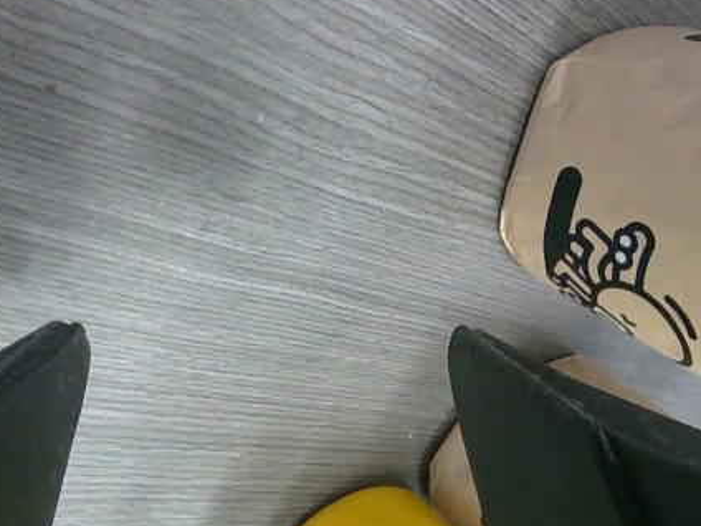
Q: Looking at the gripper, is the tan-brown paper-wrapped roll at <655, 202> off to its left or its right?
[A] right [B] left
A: [A]
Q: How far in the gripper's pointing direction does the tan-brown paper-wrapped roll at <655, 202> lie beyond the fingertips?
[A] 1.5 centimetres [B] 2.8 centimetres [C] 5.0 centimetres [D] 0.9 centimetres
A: [C]
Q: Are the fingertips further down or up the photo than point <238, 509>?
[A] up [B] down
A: [A]
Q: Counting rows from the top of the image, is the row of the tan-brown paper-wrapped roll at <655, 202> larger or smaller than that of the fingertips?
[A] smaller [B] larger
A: [A]
